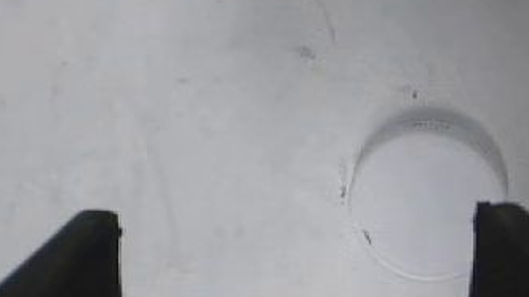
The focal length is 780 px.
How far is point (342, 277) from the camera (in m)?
0.212
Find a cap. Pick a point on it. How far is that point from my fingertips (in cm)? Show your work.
Where the fingertips would meet: at (296, 266), depth ≈ 12.1 cm
Cap: at (427, 190), depth ≈ 20.2 cm
Forward = object depth − fingertip depth = 20.2 − 12.1 = 8.1 cm
Right of the fingertips ≈ 3.3 cm
Down from the fingertips ≈ -0.2 cm
Total distance = √(forward² + right² + down²) = √(8.1² + 3.3² + (-0.2)²) = 8.7 cm
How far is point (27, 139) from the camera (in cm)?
22.2
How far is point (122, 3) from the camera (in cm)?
20.8
